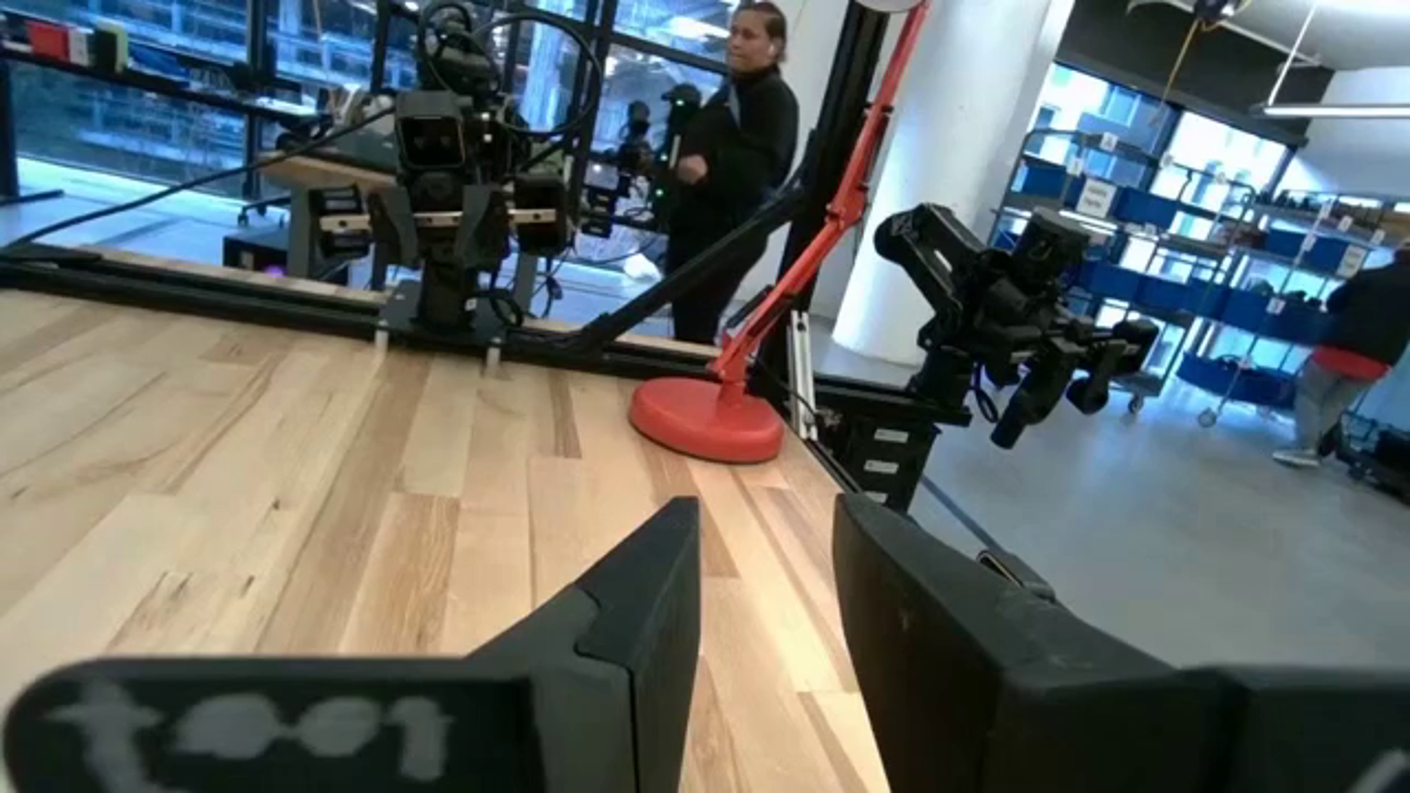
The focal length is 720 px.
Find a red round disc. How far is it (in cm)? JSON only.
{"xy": [728, 430], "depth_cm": 63.7}
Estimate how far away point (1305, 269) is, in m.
4.482
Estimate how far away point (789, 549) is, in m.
0.512
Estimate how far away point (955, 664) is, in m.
0.067
